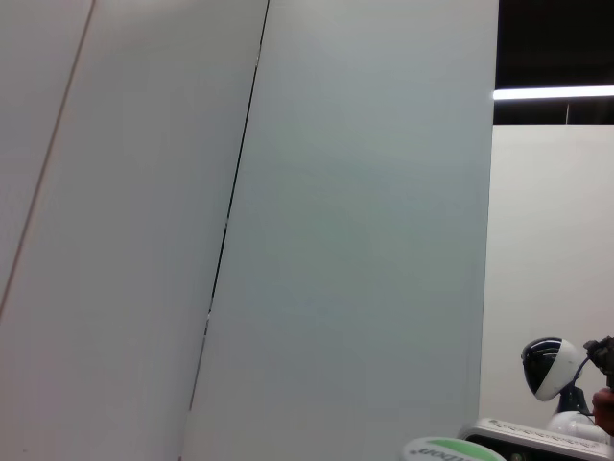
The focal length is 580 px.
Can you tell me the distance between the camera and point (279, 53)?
0.977m

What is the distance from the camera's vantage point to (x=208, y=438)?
80.0 cm

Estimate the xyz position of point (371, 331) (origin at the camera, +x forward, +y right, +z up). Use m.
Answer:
(0.794, 0.096, -0.134)

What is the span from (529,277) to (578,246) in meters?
0.262

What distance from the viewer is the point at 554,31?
11.766 ft

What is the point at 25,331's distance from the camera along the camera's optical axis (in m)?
0.523

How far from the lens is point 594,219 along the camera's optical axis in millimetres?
2692

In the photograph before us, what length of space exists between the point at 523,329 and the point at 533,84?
1811 millimetres

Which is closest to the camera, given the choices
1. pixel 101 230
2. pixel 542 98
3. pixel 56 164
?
pixel 56 164

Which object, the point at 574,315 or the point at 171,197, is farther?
the point at 574,315

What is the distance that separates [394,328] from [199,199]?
32.2 cm

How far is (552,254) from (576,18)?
1698 millimetres

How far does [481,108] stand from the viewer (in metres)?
0.861

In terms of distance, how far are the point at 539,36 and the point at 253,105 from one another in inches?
127.40

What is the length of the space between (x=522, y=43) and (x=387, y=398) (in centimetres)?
345.8

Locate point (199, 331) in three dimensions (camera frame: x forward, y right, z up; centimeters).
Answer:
(83.8, -14.6, -14.1)

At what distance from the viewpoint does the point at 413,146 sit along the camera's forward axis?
2.845 feet

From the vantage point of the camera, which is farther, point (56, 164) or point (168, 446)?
point (168, 446)

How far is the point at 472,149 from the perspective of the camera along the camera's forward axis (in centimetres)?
84.5

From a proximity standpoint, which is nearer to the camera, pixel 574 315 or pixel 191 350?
pixel 191 350

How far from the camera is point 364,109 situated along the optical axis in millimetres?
906

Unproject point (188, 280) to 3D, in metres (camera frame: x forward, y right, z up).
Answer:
(0.798, -0.153, -0.065)

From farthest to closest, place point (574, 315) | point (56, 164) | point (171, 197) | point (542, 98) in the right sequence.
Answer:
point (542, 98) → point (574, 315) → point (171, 197) → point (56, 164)
